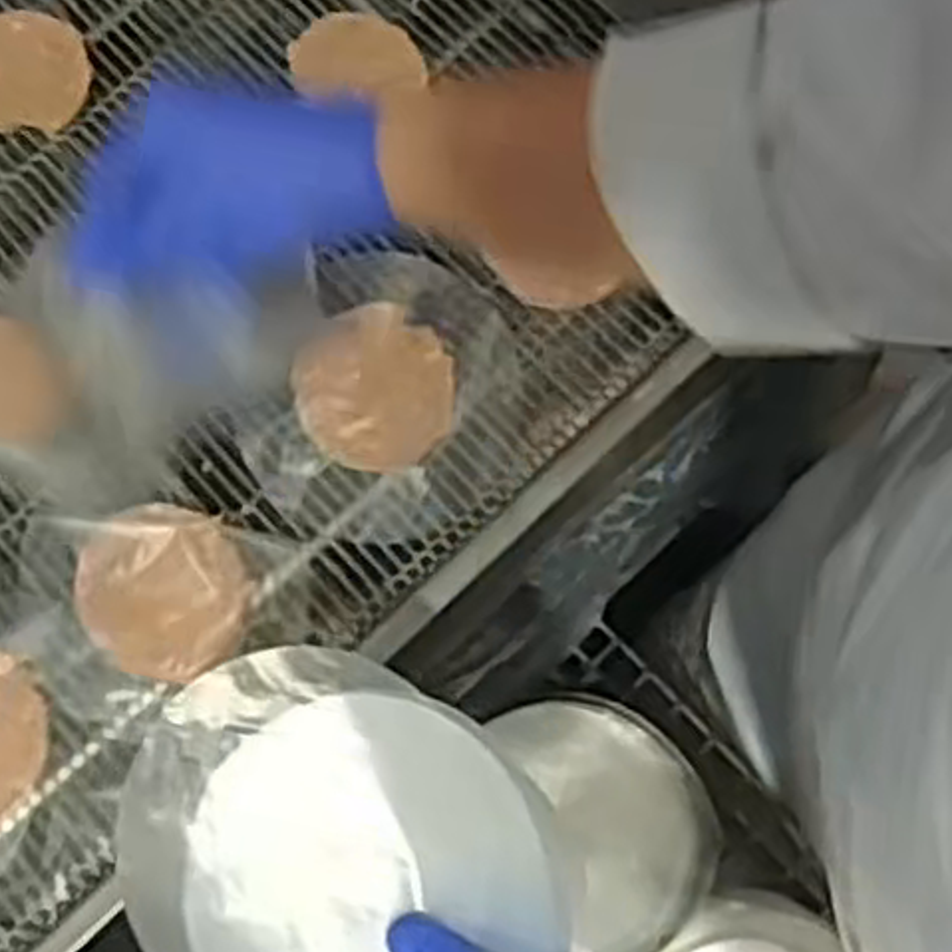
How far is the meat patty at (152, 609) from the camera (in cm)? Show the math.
Opposite edges: (73, 598), (253, 598)
Physical size ≈ 7.4 cm
Size in pixels = 253 − 73 = 180 px
Focal length ≈ 1390 px
Depth = focal length × physical size / size in pixels = 1390 × 7.4 / 180 = 57.1 cm
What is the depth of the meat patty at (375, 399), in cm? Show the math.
Opposite edges: (375, 303), (375, 475)
Physical size ≈ 7.4 cm
Size in pixels = 475 − 303 = 172 px
Depth = focal length × physical size / size in pixels = 1390 × 7.4 / 172 = 59.8 cm
